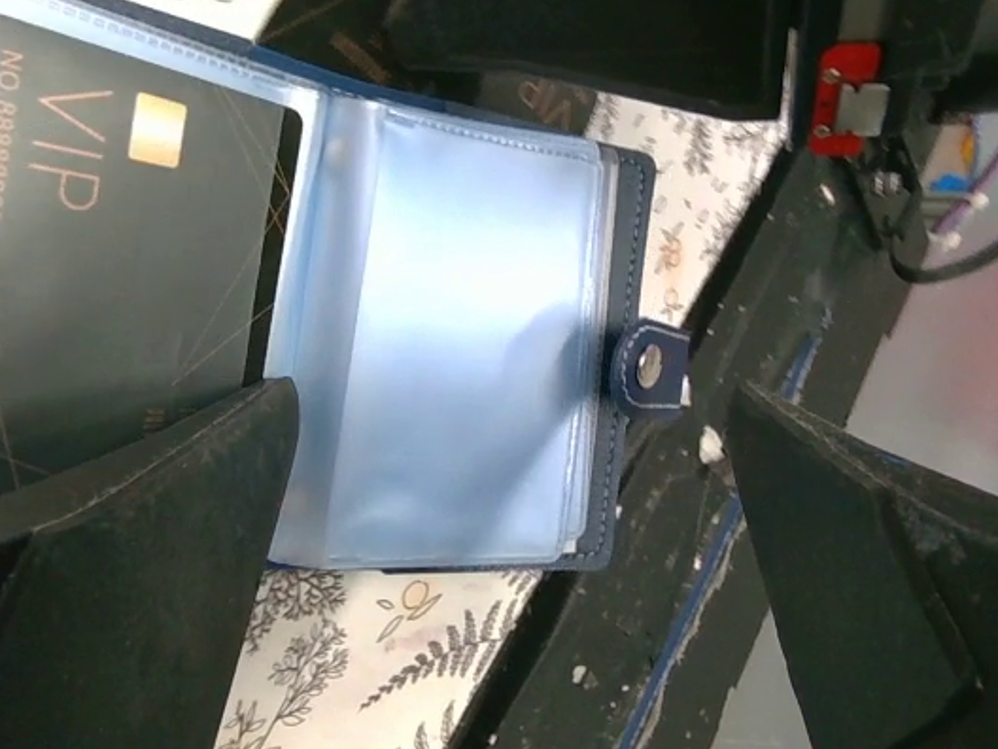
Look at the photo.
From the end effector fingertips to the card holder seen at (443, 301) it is 26 mm.
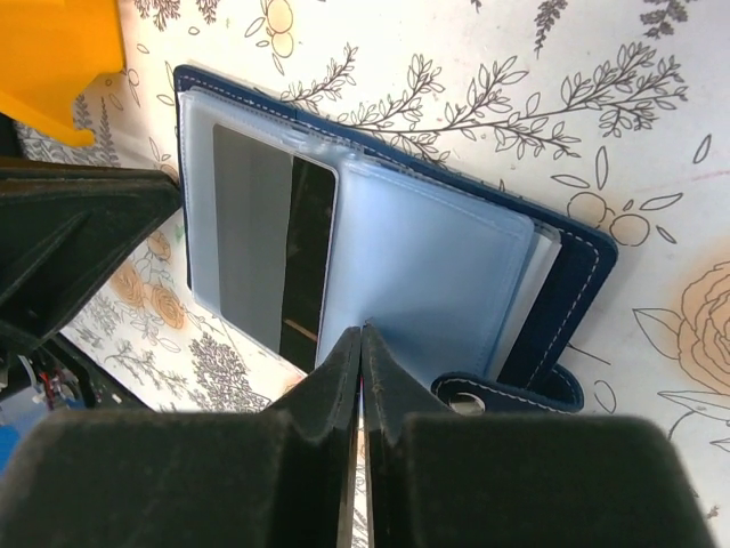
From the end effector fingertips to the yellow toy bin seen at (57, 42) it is 148 mm.
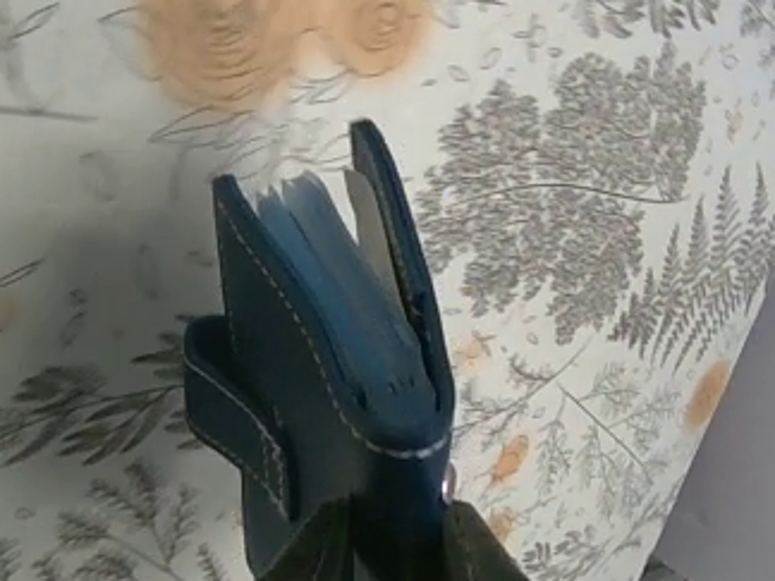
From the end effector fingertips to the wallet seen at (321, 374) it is 29 mm.
